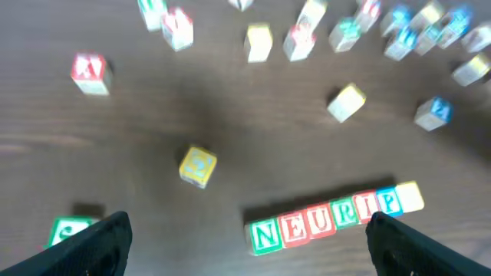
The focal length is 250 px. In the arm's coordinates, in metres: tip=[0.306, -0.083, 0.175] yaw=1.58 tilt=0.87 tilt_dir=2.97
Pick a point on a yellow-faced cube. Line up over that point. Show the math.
Yellow-faced cube: at (198, 164)
Where the gripper would land: (209, 236)
Gap right in the picture ≈ -0.018 m
Gap up in the picture ≈ 0.069 m
Picture right, in the arm's axes = (cos(yaw), sin(yaw)) = (cos(1.58), sin(1.58)) = (-0.009, 1.000)
Picture up, in the arm's axes = (-sin(yaw), cos(yaw)) = (-1.000, -0.009)
Move = gap right * picture right + gap up * picture up = -0.018 * (-0.009, 1.000) + 0.069 * (-1.000, -0.009) = (-0.069, -0.019) m
New position = tip + move = (0.306, -0.083) + (-0.069, -0.019) = (0.237, -0.102) m
Length of the move = sqrt((-0.069)^2 + (-0.019)^2) = 0.072 m
Lined up before moving (within 0.02 m)? 0.072 >= 0.02, so no
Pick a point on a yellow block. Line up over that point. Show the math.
Yellow block: at (410, 196)
Where the gripper would land: (209, 236)
Gap right in the picture ≈ 0.228 m
Gap up in the picture ≈ 0.046 m
Picture right, in the arm's axes = (cos(yaw), sin(yaw)) = (cos(1.58), sin(1.58)) = (-0.009, 1.000)
Picture up, in the arm's axes = (-sin(yaw), cos(yaw)) = (-1.000, -0.009)
Move = gap right * picture right + gap up * picture up = 0.228 * (-0.009, 1.000) + 0.046 * (-1.000, -0.009) = (-0.048, 0.228) m
New position = tip + move = (0.306, -0.083) + (-0.048, 0.228) = (0.258, 0.145) m
Length of the move = sqrt((-0.048)^2 + 0.228^2) = 0.233 m
Lined up before moving (within 0.02 m)? 0.233 >= 0.02, so no
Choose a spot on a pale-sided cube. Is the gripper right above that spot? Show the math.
Pale-sided cube: at (435, 110)
Where the gripper would land: (209, 236)
Gap right in the picture ≈ 0.303 m
Gap up in the picture ≈ 0.168 m
Picture right, in the arm's axes = (cos(yaw), sin(yaw)) = (cos(1.58), sin(1.58)) = (-0.009, 1.000)
Picture up, in the arm's axes = (-sin(yaw), cos(yaw)) = (-1.000, -0.009)
Move = gap right * picture right + gap up * picture up = 0.303 * (-0.009, 1.000) + 0.168 * (-1.000, -0.009) = (-0.171, 0.301) m
New position = tip + move = (0.306, -0.083) + (-0.171, 0.301) = (0.135, 0.218) m
Length of the move = sqrt((-0.171)^2 + 0.301^2) = 0.346 m
Lined up (within 0.02 m)? 0.346 >= 0.02, so no
